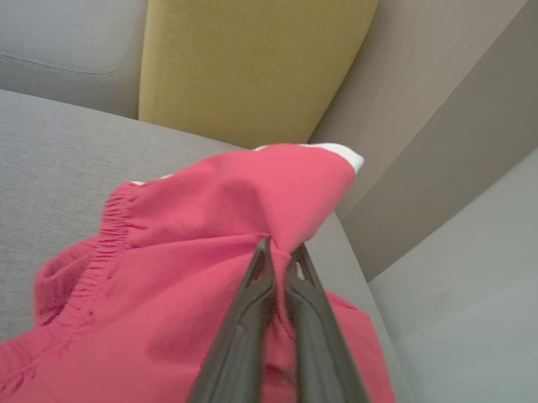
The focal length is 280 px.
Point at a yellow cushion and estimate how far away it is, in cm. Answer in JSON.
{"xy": [248, 59], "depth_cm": 37.9}
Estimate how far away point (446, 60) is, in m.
0.305
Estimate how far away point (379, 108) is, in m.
0.396
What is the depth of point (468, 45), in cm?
28.4
